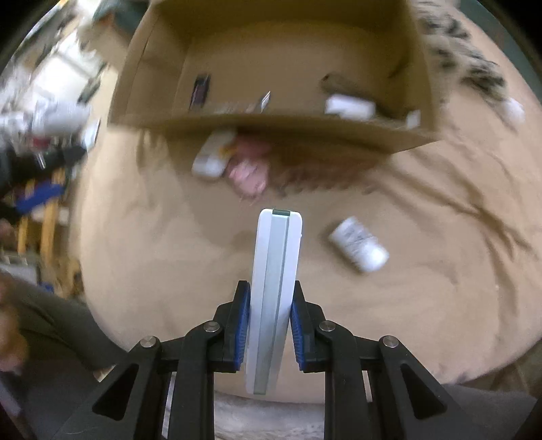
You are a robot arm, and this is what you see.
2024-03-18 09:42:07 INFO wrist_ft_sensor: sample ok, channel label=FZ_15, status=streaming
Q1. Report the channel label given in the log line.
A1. The channel label in the log line is FZ_15.

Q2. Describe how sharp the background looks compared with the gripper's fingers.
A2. The background is blurry, while the gripper's fingers look fairly sharp.

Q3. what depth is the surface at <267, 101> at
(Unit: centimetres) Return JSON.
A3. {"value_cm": 19.3}

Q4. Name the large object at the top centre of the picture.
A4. An open cardboard box

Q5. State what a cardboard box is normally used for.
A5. It is normally used for storing or carrying things.

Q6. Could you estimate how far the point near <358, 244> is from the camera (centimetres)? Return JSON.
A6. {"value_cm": 16.9}

